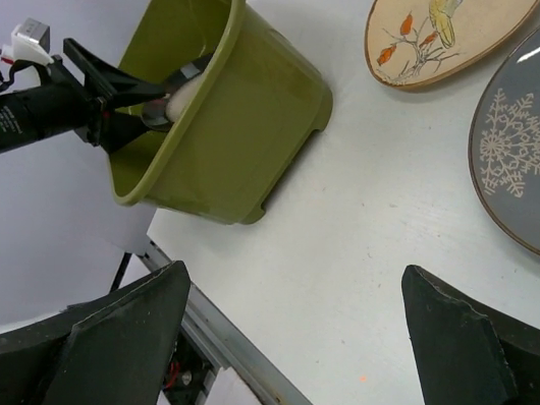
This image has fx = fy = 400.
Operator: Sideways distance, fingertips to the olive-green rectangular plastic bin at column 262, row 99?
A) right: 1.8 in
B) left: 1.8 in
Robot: B) left: 1.8 in
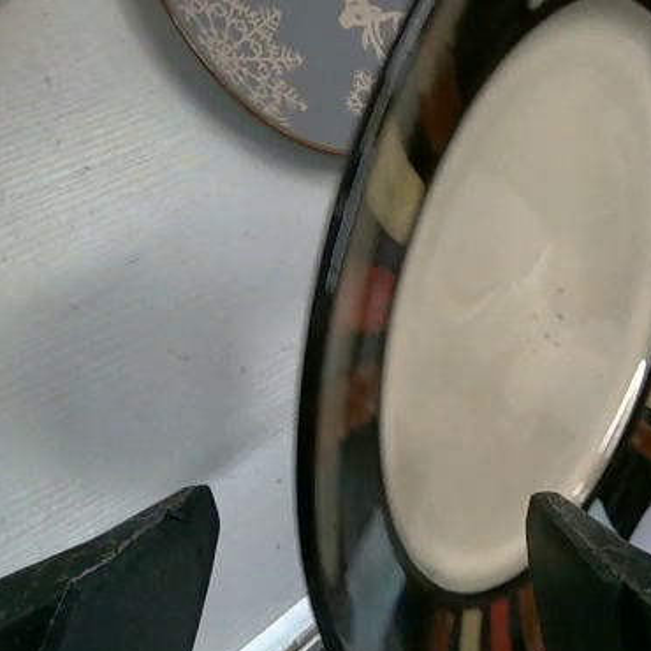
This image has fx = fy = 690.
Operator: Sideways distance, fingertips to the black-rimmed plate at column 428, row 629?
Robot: Right: 0.5 in.
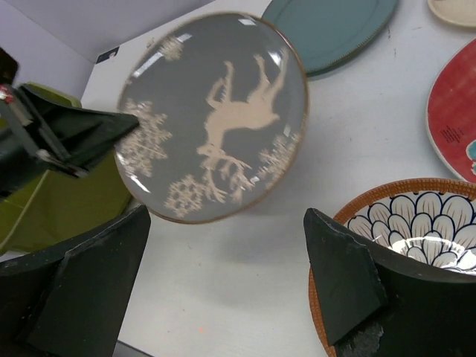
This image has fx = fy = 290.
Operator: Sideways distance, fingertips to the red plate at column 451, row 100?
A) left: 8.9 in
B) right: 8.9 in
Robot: B) right: 8.9 in
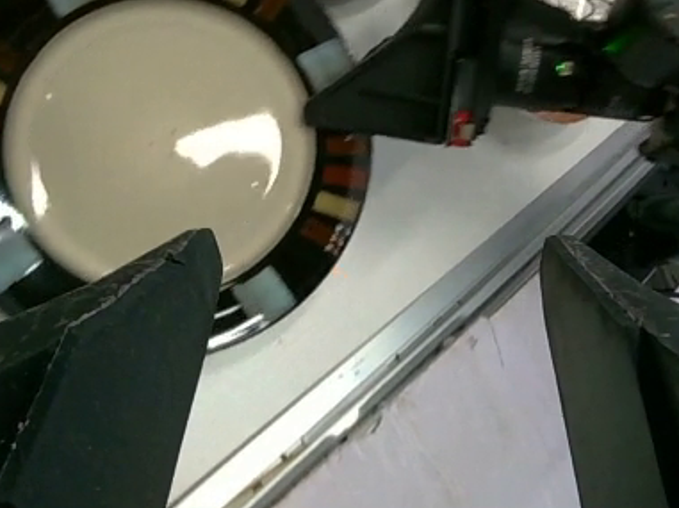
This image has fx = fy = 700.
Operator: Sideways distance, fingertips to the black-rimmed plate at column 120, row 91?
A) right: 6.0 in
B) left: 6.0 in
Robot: B) left: 6.0 in
